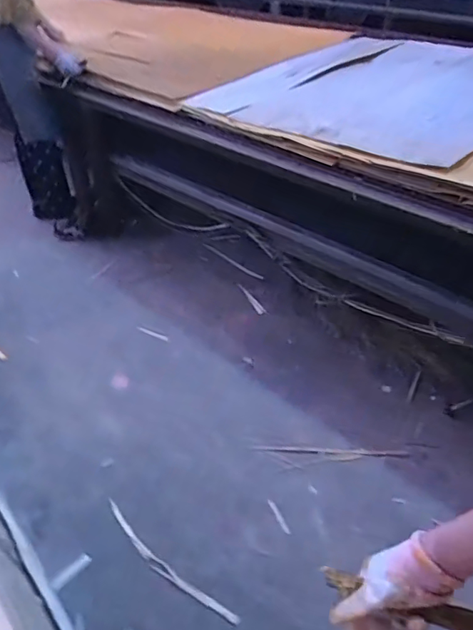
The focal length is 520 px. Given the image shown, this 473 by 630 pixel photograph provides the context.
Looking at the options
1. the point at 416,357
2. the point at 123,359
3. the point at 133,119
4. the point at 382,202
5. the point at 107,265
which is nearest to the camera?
the point at 382,202

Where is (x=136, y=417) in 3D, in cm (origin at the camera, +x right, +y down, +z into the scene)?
(-34.7, 35.4, 181.0)

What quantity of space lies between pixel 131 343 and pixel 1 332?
0.582 metres

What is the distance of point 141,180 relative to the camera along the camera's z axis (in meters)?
2.480

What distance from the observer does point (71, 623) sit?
4.173 ft

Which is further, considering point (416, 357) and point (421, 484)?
point (416, 357)

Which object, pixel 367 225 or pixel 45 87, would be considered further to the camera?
pixel 45 87

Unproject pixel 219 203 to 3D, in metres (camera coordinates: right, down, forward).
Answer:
(-0.070, -0.454, 2.103)

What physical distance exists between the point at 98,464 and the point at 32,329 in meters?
0.836

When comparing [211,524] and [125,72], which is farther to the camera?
[125,72]

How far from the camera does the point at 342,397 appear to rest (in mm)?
1780

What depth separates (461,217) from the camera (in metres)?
1.317

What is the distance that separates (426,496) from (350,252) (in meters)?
0.778

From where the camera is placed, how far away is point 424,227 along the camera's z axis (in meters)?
1.381

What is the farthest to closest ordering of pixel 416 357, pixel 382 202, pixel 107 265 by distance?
pixel 107 265 > pixel 416 357 > pixel 382 202

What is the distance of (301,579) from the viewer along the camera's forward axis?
133.6 centimetres

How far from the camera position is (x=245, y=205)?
1961mm

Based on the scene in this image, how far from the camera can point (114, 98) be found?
2.359 meters

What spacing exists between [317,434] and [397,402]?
312 mm

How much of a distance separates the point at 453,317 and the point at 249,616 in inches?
38.35

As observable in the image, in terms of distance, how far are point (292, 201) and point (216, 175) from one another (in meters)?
0.419

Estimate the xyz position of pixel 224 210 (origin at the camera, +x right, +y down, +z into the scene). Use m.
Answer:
(-0.049, -0.429, 2.105)

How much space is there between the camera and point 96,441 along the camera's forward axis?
1.707 metres
